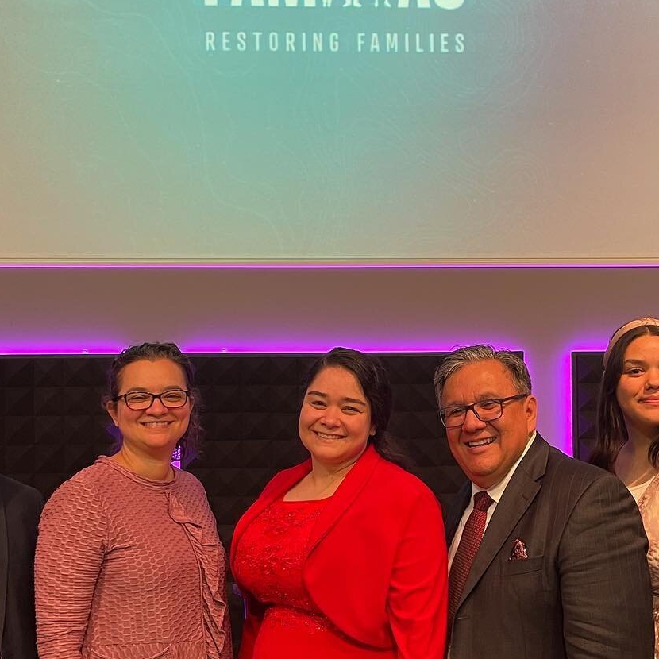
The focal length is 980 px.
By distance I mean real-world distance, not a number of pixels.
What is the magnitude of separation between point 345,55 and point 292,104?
284mm

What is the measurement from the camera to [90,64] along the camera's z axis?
3.85 m

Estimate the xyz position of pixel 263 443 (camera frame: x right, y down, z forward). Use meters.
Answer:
(-0.26, 0.45, 3.84)

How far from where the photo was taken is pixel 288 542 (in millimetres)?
2133

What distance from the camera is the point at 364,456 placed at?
2.20 metres

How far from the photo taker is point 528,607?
1980 mm

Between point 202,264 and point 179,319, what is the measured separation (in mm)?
246

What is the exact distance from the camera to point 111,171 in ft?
12.6

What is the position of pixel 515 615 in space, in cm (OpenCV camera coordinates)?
(39, 60, 199)

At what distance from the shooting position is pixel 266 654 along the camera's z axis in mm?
2136

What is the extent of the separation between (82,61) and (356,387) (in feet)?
7.41

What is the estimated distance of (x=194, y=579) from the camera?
2.20 meters

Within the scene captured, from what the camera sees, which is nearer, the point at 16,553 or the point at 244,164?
the point at 16,553

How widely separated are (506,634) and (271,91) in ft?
8.28

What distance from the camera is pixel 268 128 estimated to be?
3.87 m

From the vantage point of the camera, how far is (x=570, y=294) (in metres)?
3.92

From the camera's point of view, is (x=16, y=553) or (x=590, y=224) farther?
(x=590, y=224)

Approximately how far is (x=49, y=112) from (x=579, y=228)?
6.87ft

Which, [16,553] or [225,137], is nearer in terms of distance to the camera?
[16,553]

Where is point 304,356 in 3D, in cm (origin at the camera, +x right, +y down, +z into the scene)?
(-10, 11, 388)

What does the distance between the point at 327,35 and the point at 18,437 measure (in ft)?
6.45
